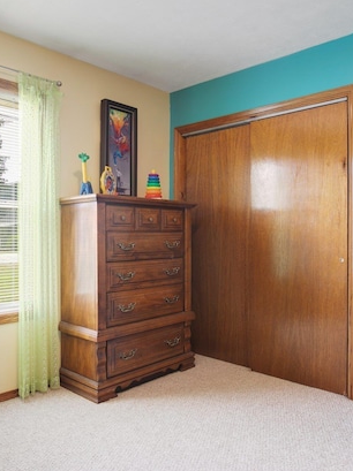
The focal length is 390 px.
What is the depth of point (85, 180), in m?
2.897
